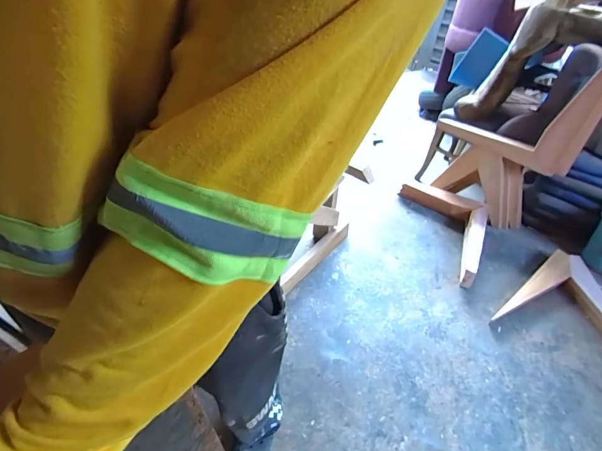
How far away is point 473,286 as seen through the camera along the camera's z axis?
58.13 inches

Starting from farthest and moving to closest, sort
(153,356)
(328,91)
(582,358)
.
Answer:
(582,358) > (153,356) > (328,91)

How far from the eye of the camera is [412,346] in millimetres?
1273

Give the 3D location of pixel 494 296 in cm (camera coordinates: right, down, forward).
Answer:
(81.2, 29.6, 142.2)

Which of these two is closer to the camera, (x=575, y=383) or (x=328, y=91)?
(x=328, y=91)

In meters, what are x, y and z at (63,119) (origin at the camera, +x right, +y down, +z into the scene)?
(-0.089, -0.040, 0.139)

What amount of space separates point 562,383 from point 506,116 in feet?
4.314

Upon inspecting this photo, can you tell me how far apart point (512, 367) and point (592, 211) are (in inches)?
37.65

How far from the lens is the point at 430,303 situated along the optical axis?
55.51 inches

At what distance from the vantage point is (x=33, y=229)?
0.189m

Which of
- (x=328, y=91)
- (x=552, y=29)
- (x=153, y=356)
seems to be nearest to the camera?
(x=328, y=91)

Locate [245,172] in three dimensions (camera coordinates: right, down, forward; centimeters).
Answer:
(-2.5, -2.4, 16.0)

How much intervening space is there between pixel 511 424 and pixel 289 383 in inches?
28.53

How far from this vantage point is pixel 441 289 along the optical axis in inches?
57.66

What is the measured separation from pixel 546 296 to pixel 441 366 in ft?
2.223

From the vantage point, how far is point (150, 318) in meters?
0.190

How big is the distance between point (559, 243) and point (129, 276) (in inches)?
81.24

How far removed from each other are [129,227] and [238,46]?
10.5 centimetres

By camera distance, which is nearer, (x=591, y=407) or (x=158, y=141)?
(x=158, y=141)

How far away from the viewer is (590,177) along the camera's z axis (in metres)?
1.649

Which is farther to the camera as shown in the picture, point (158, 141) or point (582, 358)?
point (582, 358)

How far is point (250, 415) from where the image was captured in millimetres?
658

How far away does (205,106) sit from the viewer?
0.136m
